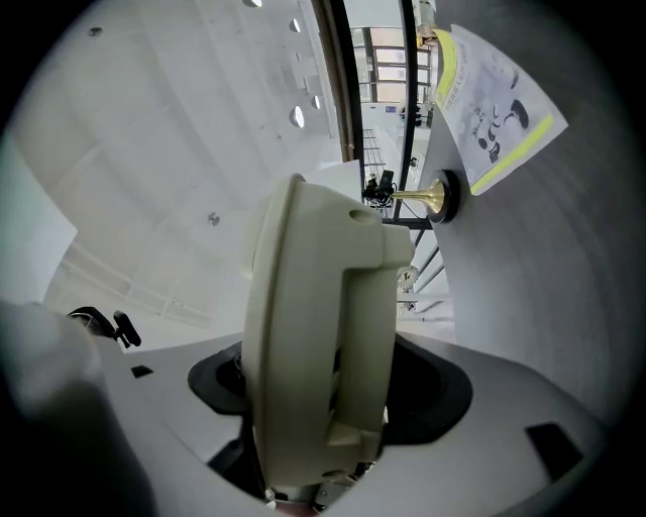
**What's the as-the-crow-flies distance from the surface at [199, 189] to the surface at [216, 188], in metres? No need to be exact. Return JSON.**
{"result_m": 0.4}

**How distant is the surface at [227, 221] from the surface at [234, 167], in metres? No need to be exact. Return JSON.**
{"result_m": 1.2}

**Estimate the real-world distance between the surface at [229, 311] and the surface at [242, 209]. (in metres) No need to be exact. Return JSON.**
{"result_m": 2.2}

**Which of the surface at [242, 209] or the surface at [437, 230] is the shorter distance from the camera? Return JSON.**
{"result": "surface at [437, 230]"}

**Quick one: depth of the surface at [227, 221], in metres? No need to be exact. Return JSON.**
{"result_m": 2.8}

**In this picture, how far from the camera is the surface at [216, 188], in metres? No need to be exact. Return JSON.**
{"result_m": 2.4}

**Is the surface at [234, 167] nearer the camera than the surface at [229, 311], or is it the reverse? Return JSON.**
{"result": "surface at [229, 311]"}

